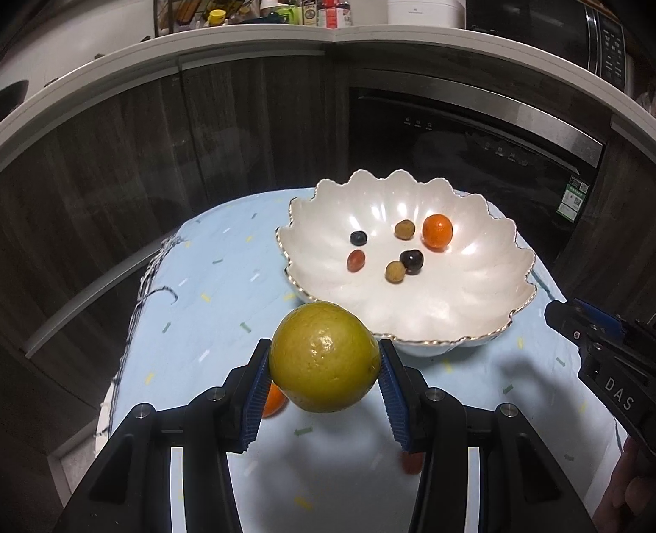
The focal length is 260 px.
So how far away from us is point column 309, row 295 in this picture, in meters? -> about 0.206 meters
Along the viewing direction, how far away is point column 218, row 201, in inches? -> about 20.7 inches
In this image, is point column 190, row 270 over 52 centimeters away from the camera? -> nope
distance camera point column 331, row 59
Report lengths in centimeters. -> about 51.2 centimeters
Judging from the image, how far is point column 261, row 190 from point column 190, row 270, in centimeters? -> about 34.2 centimeters
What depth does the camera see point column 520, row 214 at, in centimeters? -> about 42.3 centimeters
